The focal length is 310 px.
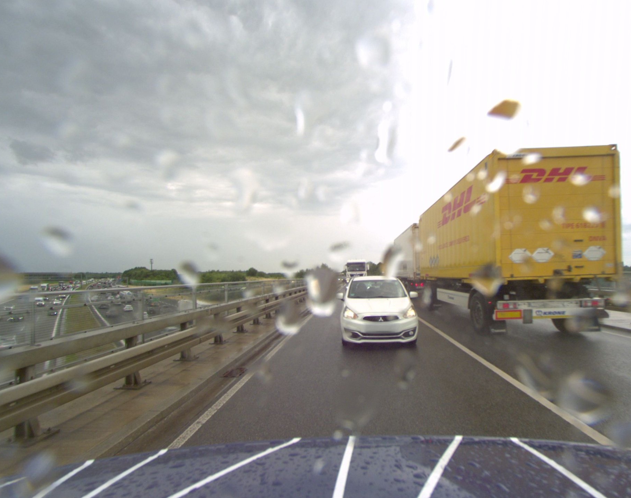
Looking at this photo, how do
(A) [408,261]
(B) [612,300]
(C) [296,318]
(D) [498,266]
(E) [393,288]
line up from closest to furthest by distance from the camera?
(B) [612,300]
(D) [498,266]
(E) [393,288]
(C) [296,318]
(A) [408,261]

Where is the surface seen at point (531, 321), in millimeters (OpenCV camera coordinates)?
(3547, 1173, 4670)

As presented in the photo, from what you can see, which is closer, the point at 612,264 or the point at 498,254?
the point at 612,264

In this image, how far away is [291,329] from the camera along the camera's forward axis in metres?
9.77

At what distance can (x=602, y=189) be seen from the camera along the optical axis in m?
3.92

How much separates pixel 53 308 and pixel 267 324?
6.19 metres

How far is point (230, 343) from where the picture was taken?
7695 mm

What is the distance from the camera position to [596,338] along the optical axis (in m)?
3.97

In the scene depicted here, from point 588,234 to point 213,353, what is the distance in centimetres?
682

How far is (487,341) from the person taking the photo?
669 cm

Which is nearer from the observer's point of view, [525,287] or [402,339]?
[525,287]

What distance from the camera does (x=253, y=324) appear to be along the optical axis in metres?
8.25

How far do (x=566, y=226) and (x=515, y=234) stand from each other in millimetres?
1260

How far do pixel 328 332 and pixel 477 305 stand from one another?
411 cm

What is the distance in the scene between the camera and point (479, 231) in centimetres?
670

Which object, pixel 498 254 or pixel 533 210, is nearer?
pixel 533 210

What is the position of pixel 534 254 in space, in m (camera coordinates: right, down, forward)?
(3.38, 0.07, 4.49)

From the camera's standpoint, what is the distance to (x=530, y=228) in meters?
4.64

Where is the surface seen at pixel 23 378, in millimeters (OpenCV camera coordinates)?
(-2529, 1152, 2995)

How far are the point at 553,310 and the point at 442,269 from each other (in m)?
5.28

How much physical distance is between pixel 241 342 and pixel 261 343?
497mm

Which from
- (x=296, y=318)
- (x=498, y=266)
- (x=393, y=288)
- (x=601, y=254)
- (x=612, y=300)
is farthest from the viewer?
(x=296, y=318)

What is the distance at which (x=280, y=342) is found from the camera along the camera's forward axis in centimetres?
790
